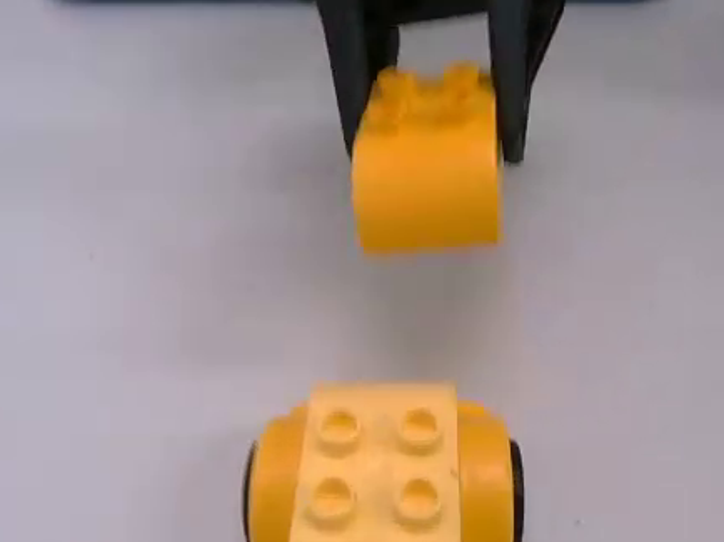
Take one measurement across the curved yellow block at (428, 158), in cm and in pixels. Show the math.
Real span ≈ 3.2 cm
Opposite edges: (352, 158), (497, 158)
Span in the image = 497 − 352 = 145 px
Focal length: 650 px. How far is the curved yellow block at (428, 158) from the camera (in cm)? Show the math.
Distance = focal length × real span / span in the image = 650 × 3.2 / 145 = 14.3 cm
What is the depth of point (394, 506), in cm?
12.3
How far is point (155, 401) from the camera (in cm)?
19.0
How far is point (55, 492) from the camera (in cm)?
17.1
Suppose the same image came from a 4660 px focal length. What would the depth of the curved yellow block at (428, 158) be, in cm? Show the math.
Distance = focal length × real span / span in the image = 4660 × 3.2 / 145 = 102.8 cm
